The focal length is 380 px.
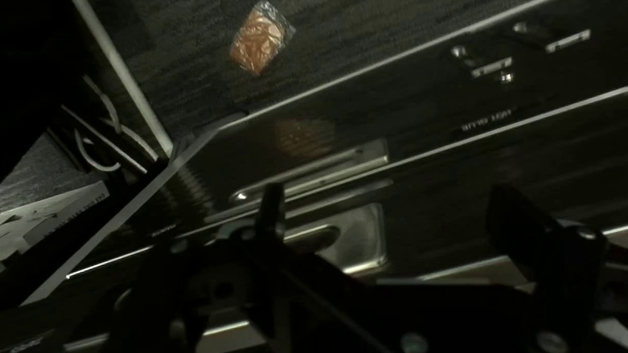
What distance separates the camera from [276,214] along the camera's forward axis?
132mm

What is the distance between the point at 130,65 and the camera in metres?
1.12

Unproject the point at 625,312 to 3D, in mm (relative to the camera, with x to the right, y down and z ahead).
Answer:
(95, 42, 112)

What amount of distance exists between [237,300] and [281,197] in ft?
0.14

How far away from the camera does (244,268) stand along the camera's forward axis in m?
0.11

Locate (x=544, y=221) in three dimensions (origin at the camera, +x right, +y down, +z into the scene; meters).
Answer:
(0.078, 0.015, 0.126)

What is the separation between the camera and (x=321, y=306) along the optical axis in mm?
80

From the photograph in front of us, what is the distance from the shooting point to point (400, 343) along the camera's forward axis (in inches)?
2.65

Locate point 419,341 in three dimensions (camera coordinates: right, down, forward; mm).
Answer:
(19, 30, 68)

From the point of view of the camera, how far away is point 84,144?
1.17m

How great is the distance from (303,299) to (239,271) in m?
0.03

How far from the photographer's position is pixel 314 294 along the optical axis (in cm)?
8.2

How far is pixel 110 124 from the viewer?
1.17 metres

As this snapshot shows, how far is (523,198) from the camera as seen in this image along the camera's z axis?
0.454ft
